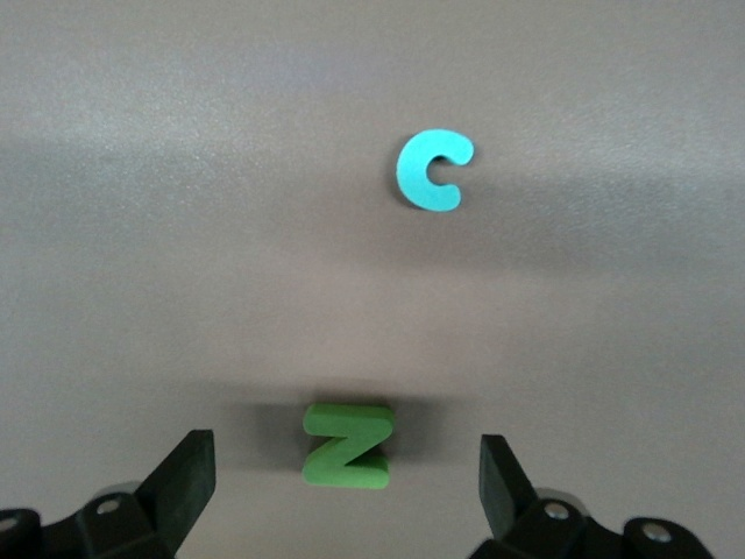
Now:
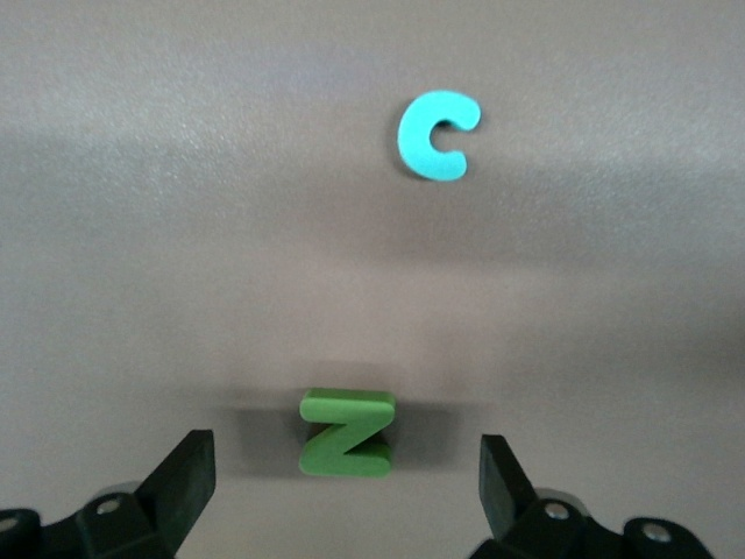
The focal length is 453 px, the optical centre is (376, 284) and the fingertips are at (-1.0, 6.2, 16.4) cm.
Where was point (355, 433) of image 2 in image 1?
[355, 445]
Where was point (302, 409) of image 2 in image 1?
[305, 423]
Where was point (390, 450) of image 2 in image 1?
[388, 460]
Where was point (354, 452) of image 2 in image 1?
[354, 464]
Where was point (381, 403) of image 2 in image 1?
[380, 419]
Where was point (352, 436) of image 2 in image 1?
[352, 448]
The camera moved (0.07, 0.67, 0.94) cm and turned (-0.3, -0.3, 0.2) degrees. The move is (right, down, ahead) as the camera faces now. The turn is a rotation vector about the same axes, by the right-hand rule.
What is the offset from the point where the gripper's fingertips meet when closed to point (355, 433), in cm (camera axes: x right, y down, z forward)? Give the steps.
Match in image 1: (355, 445)
Lens distortion: small
Corrected for the turn = (355, 445) rotated by (0.3, 0.3, -0.2) degrees = (358, 442)
Disparity in y = 442 - 433 = 9 px, too small to triangulate
Depth ~ 15.2 cm
Right of the camera = (x - centre x) * depth / focal length = (355 - 376) * 15.2 / 453 = -0.7 cm
Down from the camera = (y - centre y) * depth / focal length = (433 - 284) * 15.2 / 453 = 5.0 cm
From the fingertips = (right, down, depth) - fingertips = (-0.7, 5.0, 15.2) - (-1.0, 6.2, 16.4) = (0.3, -1.2, -1.2) cm
If I closed now, would that point be between the fingertips? maybe
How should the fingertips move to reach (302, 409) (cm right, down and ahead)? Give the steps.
Match in image 1: (305, 423)
Lens distortion: small
Corrected for the turn = (305, 423) rotated by (0.3, 0.3, -0.2) degrees = (308, 421)
Disparity in y = 421 - 409 = 12 px
Pixels from centre = 421 - 284 = 137 px
Depth = (focal length * move down - pixels from centre * move ahead) / disparity = (453 * 0.67 - 137 * 0.94) / 12 = (303.51 - 128.78) / 12 = 174.73 / 12 = 14.6 cm
Right of the camera = (x - centre x) * depth / focal length = (302 - 376) * 14.6 / 453 = -2.4 cm
Down from the camera = (y - centre y) * depth / focal length = (409 - 284) * 14.6 / 453 = 4.0 cm
From the fingertips = (right, down, depth) - fingertips = (-2.4, 4.0, 14.6) - (-1.0, 6.2, 16.4) = (-1.4, -2.2, -1.8) cm
If I closed now, would that point be between the fingertips? no
